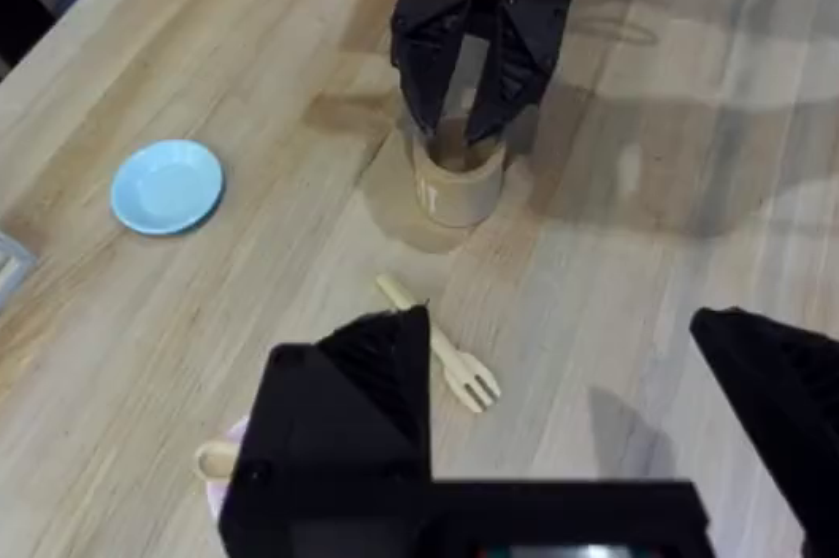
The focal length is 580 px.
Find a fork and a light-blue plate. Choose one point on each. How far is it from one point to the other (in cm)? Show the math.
Fork: at (470, 378), depth ≈ 36.0 cm
Light-blue plate: at (170, 179), depth ≈ 42.4 cm
Offset in the image plane ≈ 25.4 cm
Depth offset = 42.4 - 36.0 = 6.4 cm
Distance = √(offset in the image plane² + depth offset²) = √(25.4² + 6.4²) = 26.2 cm
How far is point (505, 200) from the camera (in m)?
0.417
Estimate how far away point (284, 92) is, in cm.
46.2
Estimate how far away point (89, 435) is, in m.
0.352
